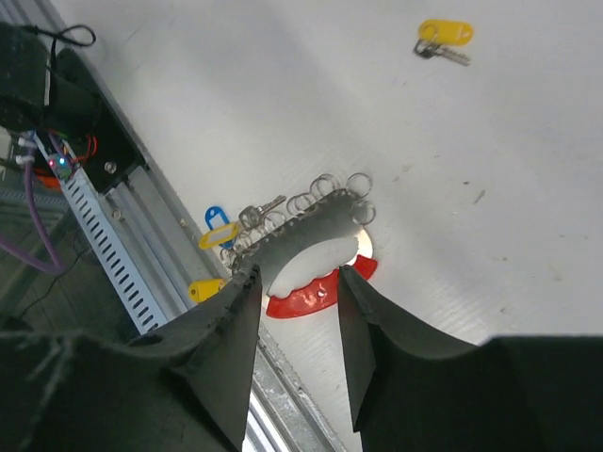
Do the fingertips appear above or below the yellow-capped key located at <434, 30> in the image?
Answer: Below
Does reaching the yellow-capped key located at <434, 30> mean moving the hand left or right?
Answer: Right
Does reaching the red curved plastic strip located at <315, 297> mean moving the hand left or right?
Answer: Right
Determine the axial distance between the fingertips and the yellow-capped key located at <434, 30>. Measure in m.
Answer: 0.275 m
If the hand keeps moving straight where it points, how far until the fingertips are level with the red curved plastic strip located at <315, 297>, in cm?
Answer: 8.9 cm
